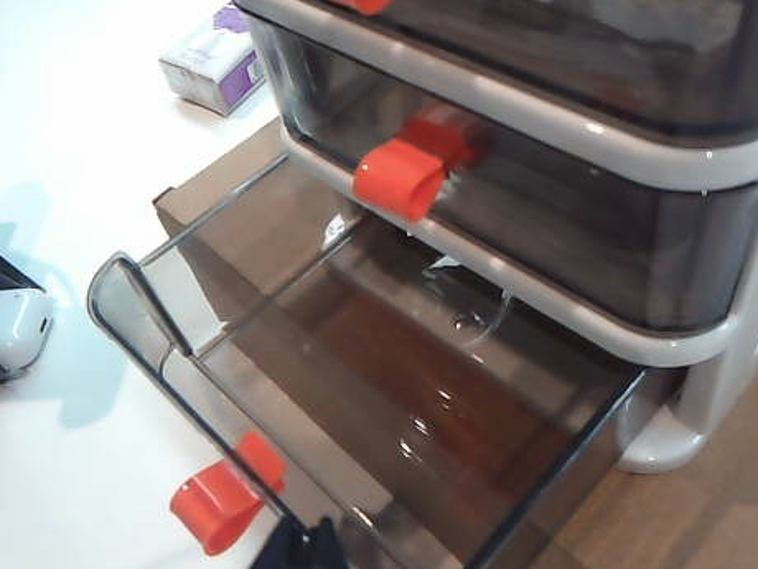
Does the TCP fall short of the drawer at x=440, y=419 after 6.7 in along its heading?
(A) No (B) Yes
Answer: (A) No
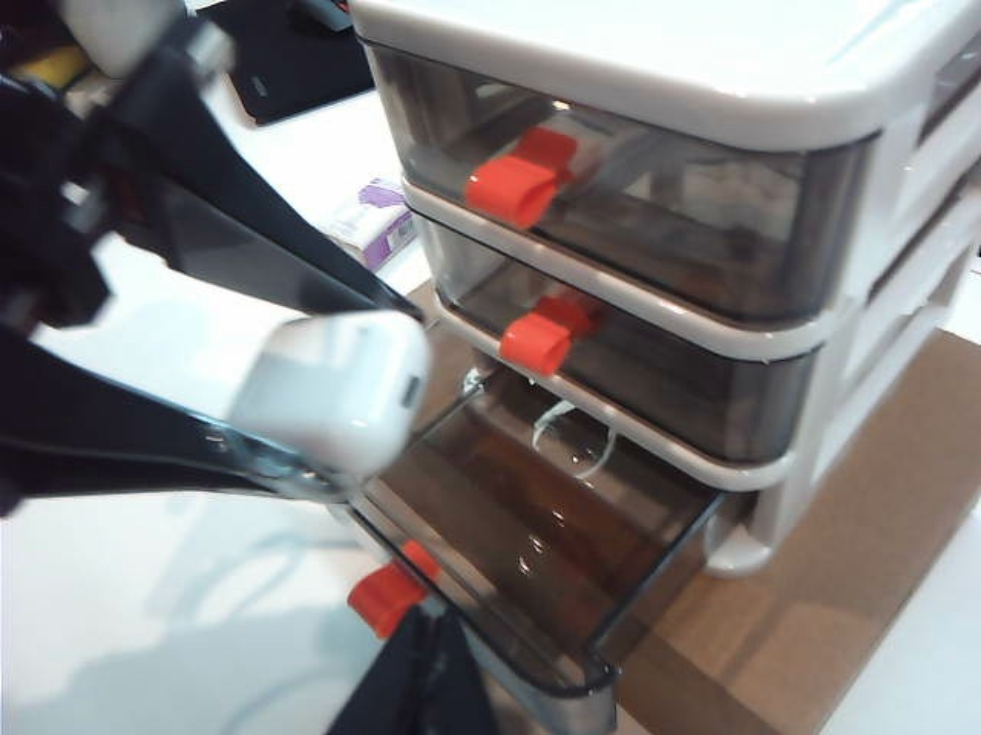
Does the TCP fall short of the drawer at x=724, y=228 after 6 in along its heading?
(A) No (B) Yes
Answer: (A) No
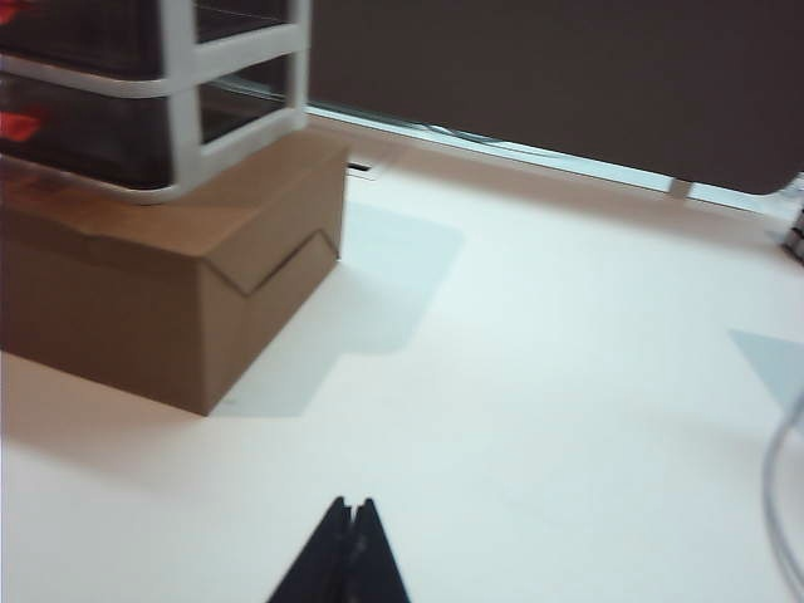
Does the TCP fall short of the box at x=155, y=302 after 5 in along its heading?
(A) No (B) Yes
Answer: (B) Yes
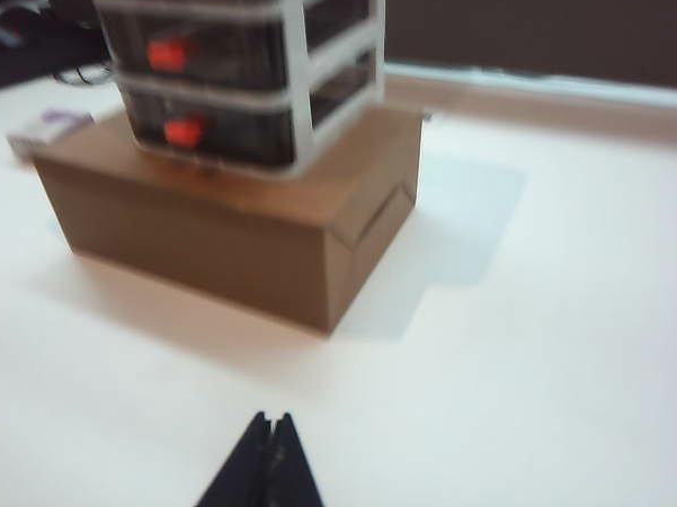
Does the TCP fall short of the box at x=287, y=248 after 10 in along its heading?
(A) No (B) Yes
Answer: (A) No
